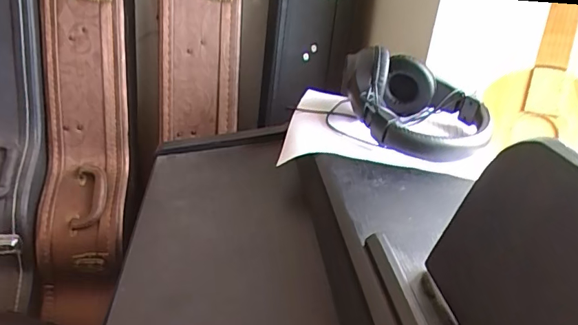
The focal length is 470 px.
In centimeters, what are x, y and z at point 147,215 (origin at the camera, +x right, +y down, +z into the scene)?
(-15.8, 5.9, 52.2)

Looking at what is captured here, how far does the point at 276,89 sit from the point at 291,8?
0.634ft

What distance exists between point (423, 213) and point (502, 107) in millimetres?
275

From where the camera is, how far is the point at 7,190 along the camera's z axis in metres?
0.86

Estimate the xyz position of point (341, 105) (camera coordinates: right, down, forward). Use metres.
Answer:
(0.077, -0.084, 0.687)

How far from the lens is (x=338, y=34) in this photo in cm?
102.6

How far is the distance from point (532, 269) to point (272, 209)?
26.9 cm

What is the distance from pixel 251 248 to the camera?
47.8 centimetres

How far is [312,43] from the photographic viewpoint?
3.367 feet

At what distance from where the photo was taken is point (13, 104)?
3.040ft

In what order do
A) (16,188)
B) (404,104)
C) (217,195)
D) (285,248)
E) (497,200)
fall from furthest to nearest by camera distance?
(16,188)
(404,104)
(217,195)
(285,248)
(497,200)

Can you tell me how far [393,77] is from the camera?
0.63 metres

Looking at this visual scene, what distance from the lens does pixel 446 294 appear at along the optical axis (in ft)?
1.16

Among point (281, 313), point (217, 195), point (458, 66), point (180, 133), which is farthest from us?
point (180, 133)

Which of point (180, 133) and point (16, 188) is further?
point (180, 133)

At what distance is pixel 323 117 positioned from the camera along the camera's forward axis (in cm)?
63.1

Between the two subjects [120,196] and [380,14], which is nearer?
[120,196]

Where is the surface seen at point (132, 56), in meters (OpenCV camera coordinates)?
(-0.368, -0.248, 1.100)

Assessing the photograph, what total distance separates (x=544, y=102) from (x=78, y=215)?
2.702 feet

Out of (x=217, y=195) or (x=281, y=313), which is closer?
(x=281, y=313)

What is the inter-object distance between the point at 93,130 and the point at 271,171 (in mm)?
581

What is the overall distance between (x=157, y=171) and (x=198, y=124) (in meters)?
0.41

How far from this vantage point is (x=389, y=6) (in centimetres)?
108.5
